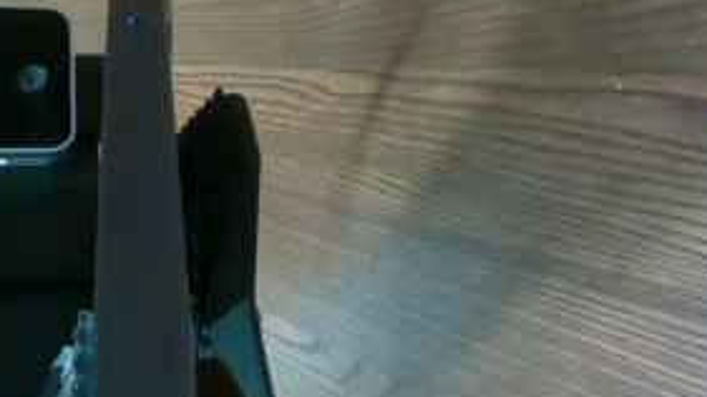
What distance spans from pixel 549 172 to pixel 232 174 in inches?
7.99

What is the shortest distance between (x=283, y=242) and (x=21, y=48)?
29.7 cm

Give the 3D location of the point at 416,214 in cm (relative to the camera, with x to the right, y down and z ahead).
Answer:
(2.7, 0.7, 39.5)

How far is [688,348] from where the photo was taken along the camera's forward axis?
308 millimetres

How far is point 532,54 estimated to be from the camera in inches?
12.53

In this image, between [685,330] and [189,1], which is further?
[189,1]

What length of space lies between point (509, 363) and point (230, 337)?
23.3 cm

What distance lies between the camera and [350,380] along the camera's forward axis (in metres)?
0.477

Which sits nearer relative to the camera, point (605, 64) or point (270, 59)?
point (605, 64)

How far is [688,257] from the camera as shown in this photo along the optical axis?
29.7cm

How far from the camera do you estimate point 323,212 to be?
1.486 ft

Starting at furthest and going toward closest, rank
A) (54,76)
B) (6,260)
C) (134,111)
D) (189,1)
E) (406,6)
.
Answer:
(189,1) → (406,6) → (54,76) → (6,260) → (134,111)

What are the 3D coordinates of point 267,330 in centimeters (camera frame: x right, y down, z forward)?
(-5.6, 8.4, 53.7)

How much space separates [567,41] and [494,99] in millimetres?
42

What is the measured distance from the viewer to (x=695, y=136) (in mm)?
282

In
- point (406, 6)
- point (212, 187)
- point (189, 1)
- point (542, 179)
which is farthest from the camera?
point (189, 1)

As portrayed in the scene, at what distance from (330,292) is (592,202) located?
0.185m

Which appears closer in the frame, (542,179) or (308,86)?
(542,179)

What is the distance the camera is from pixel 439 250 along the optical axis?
0.389 meters

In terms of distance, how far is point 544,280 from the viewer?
34.7 cm

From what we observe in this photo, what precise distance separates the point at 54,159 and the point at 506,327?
229 mm

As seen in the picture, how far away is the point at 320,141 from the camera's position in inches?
17.20

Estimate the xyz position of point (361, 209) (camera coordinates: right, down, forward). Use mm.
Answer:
(2, 5, 426)
